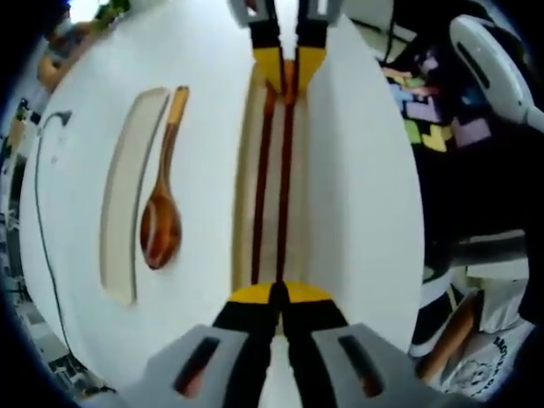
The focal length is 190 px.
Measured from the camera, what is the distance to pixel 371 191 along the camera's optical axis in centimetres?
14.5

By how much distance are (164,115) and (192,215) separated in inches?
4.61

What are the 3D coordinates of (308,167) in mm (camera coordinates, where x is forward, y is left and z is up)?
(147, -29, 30)

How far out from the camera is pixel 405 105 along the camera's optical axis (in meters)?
0.178

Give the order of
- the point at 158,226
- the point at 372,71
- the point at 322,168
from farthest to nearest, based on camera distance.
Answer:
the point at 372,71
the point at 322,168
the point at 158,226

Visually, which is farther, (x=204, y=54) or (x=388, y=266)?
(x=204, y=54)

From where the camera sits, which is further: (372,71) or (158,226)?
(372,71)

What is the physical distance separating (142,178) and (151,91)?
0.119 m

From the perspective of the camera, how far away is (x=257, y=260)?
0.441ft

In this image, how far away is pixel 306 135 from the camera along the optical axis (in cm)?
15.2

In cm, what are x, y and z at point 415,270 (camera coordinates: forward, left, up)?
(13.3, -14.2, -6.8)

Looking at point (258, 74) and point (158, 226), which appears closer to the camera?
point (158, 226)

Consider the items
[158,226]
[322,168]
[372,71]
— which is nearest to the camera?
[158,226]

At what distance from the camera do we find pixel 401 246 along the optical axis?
13.7cm

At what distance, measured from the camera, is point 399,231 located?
0.139 meters

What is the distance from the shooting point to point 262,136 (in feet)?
0.494

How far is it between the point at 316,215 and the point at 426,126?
20.9 cm

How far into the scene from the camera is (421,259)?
13.5 cm

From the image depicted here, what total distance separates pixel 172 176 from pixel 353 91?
20.6 cm

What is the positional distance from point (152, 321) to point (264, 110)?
22.9cm

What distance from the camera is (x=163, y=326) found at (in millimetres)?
124

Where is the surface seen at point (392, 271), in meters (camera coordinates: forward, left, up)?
(0.134, -0.109, -0.062)

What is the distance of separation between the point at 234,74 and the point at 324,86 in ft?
0.329
